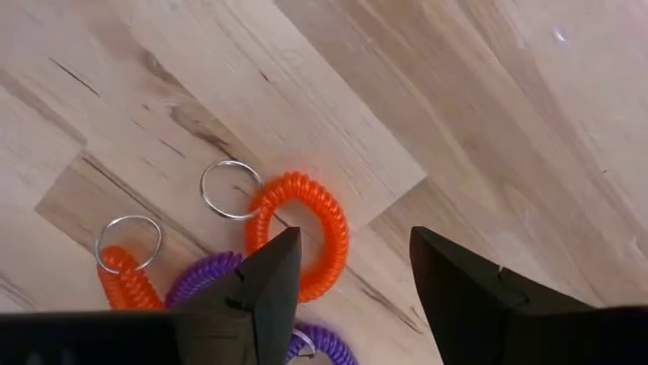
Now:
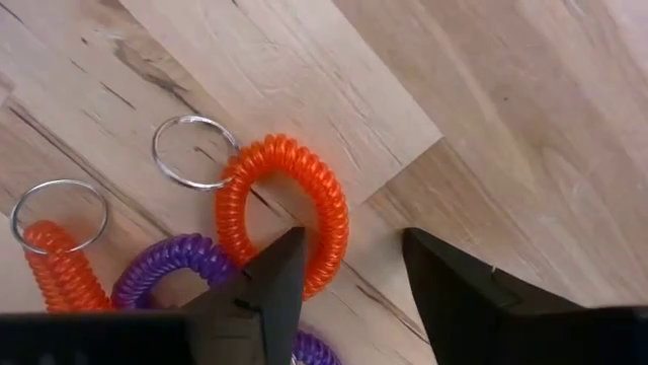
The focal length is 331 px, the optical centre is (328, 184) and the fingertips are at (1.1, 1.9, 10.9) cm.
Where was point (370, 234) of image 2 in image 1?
[371, 248]
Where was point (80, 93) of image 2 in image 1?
[141, 146]
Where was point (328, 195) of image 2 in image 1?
[334, 218]
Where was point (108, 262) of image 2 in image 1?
[162, 277]
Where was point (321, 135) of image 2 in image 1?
[333, 176]
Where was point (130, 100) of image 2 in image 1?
[181, 151]
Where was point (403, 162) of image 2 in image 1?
[397, 195]
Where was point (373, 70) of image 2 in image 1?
[373, 127]
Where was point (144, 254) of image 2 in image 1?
[189, 270]
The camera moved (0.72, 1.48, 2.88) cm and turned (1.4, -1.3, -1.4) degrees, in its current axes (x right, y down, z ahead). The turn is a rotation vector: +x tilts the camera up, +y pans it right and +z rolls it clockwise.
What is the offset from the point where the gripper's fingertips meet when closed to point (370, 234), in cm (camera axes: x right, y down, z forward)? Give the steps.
Same point in image 1: (371, 248)
Lens distortion: small
Without the rotation = (371, 248) rotated by (-1.4, 1.3, 1.4) degrees = (377, 258)
Parallax in y = 258 − 234 = 24 px
Pixels from centre = 258 − 184 = 74 px
Depth = (focal length × move down − pixels from centre × move ahead) ÷ parallax = (331 × 1.48 − 74 × 2.88) ÷ 24 = (489.88 − 213.12) ÷ 24 = 276.76 ÷ 24 = 11.5 cm
Right of the camera = (x − centre x) × depth ÷ focal length = (370 − 328) × 11.5 ÷ 331 = 1.5 cm
Down from the camera = (y − centre y) × depth ÷ focal length = (234 − 184) × 11.5 ÷ 331 = 1.7 cm
Offset = (right, down, depth) − fingertips = (1.5, 1.7, 11.5) − (1.1, 1.9, 10.9) = (0.4, -0.2, 0.6) cm
Is that point where the fingertips would close? maybe
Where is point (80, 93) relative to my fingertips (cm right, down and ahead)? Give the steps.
Same point in image 1: (141, 146)
Lens distortion: small
Without the rotation = (141, 146) rotated by (-1.4, 1.3, 1.4) degrees = (152, 150)
Parallax in x = 152 − 80 = 72 px
Pixels from centre = 152 − 328 = -176 px
Depth = (focal length × move right − pixels from centre × move ahead) ÷ parallax = (331 × 0.72 − (-176) × 2.88) ÷ 72 = (238.32 − (-506.88)) ÷ 72 = 745.2 ÷ 72 = 10.4 cm
Right of the camera ≈ -8.0 cm
Down from the camera ≈ -2.9 cm
Offset = (right, down, depth) − fingertips = (-8.0, -2.9, 10.4) − (1.1, 1.9, 10.9) = (-9.1, -4.8, -0.5) cm
Is that point where the fingertips would close? no
